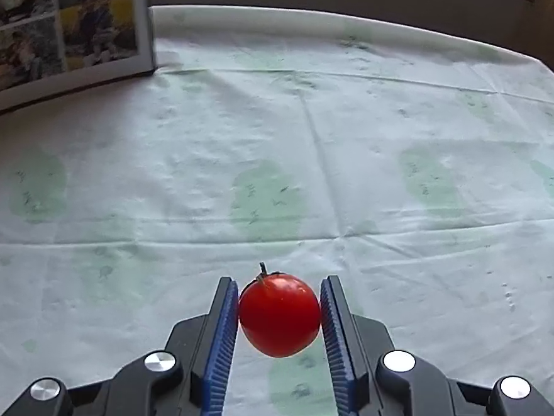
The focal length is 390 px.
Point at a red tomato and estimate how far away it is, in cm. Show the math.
Position in the image: (277, 309)
Edges: (243, 291), (314, 338)
Size in the image = sqrt((314 - 243)^2 + (338 - 291)^2) = 85 px
Real size ≈ 2.8 cm
Distance = focal length * real size / size in the image = 390 * 2.8 / 85 = 12.8 cm
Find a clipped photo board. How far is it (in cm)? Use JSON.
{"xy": [19, 25], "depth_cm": 24.7}
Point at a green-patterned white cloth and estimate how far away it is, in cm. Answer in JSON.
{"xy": [47, 238], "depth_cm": 19.5}
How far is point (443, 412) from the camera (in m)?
0.061
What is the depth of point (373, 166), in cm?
27.2
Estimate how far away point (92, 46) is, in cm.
29.0
